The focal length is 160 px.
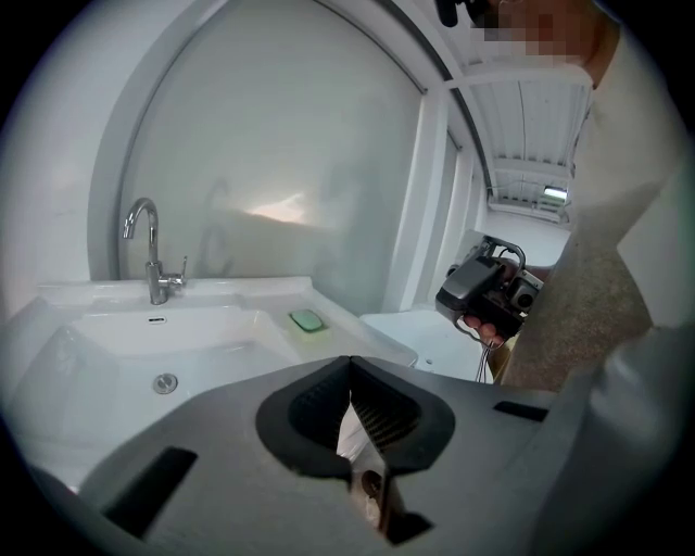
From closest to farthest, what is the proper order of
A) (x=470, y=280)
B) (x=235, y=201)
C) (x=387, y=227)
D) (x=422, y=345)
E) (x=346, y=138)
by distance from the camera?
(x=470, y=280) → (x=235, y=201) → (x=346, y=138) → (x=387, y=227) → (x=422, y=345)

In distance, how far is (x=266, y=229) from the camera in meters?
0.610

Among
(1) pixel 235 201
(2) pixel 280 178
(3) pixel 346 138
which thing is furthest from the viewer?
(3) pixel 346 138

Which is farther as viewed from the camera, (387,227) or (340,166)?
(387,227)

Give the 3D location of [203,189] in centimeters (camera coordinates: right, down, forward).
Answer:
(-49.3, -30.2, 41.4)

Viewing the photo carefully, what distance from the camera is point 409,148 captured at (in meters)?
1.038

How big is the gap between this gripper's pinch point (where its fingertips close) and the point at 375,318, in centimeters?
86.6

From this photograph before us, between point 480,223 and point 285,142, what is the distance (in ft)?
11.323

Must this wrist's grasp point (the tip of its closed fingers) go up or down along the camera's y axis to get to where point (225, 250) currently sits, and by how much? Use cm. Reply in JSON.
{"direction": "up", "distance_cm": 15.5}

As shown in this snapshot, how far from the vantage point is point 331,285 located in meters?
0.924

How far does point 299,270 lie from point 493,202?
13.855 ft

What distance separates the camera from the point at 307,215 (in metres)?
0.710

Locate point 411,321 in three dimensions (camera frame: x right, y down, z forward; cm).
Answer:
(51.9, 36.4, 126.2)

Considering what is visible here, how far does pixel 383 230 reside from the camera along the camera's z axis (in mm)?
1094

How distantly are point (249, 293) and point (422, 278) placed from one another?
1737 millimetres

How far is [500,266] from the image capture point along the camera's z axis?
155 millimetres

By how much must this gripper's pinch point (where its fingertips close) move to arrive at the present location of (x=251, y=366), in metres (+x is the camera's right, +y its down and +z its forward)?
(-0.248, 0.170, 0.237)

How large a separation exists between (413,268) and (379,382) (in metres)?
1.236

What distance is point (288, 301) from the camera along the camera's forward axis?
54.3 centimetres

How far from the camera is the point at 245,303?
448 millimetres

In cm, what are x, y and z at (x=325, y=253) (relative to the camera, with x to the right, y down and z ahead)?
(-11.4, -12.3, 83.3)

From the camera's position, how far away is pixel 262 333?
413mm

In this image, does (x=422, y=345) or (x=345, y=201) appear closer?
(x=345, y=201)

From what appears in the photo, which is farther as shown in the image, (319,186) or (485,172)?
(485,172)

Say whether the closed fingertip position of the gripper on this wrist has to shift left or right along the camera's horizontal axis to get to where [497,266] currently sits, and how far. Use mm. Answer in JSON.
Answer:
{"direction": "right", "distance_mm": 167}

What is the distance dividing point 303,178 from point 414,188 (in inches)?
35.67

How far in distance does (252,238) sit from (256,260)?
0.090 m
